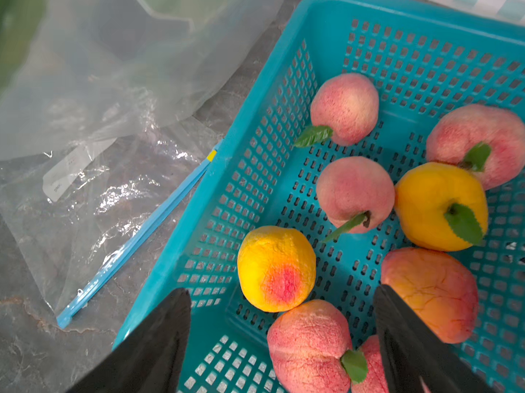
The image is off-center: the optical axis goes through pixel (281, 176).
(1) Estimate the pink peach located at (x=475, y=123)'s position minus the fingertip point, component-wise along the camera axes x right, y down, z forward, in cm.
Solution: (17.0, -8.9, 11.8)
